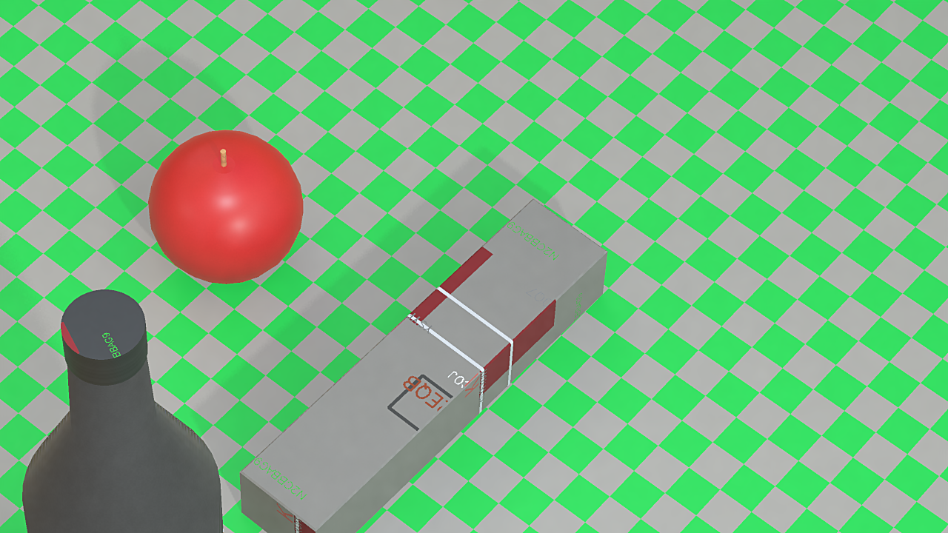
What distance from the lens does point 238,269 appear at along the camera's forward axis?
1.49 meters

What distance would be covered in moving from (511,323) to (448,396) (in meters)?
0.05

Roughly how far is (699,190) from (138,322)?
47.7 cm

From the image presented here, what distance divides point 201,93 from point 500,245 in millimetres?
187

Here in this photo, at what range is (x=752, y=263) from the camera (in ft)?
5.05

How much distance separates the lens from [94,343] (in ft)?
3.74

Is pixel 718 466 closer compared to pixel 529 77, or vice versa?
pixel 718 466

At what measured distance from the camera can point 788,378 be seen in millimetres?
1501

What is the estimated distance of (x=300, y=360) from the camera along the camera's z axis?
4.915 feet

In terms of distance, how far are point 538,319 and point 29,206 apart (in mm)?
257

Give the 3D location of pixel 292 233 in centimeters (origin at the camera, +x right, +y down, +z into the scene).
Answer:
(-8.4, -1.5, 149.4)

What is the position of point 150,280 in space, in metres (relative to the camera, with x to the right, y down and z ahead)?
(-0.152, 0.007, 1.521)

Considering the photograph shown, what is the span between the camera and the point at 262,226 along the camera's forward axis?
1.48 meters

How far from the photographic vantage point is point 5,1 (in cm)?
161.4

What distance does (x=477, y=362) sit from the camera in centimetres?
145.7

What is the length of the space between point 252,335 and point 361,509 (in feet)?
0.38

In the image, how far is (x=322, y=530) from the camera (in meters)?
1.41

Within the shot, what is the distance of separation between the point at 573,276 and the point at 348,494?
15.5 centimetres

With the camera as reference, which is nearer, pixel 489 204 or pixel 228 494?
pixel 228 494

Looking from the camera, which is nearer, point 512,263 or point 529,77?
point 512,263

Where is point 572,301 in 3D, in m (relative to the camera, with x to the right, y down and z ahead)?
(0.046, 0.016, 1.497)
